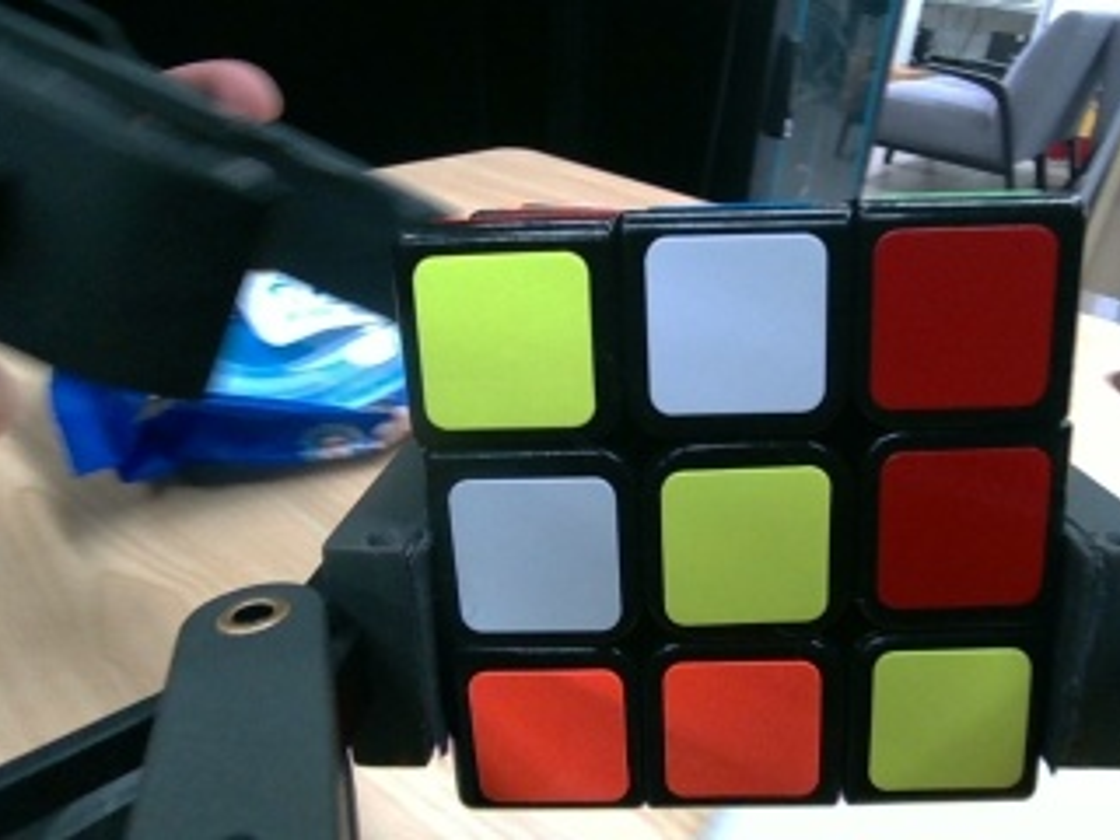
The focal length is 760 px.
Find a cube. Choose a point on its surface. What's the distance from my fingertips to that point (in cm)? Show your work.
Where the fingertips would meet: at (712, 463), depth ≈ 11.2 cm
Cube: at (736, 526), depth ≈ 6.7 cm
Forward = object depth − fingertip depth = 6.7 − 11.2 = -4.5 cm
Right of the fingertips ≈ -0.1 cm
Down from the fingertips ≈ 0.3 cm
Distance = √(forward² + right² + down²) = √((-4.5)² + (-0.1)² + 0.3²) = 4.5 cm
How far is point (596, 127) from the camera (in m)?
1.517
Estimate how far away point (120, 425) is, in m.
0.231
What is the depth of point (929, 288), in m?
0.062
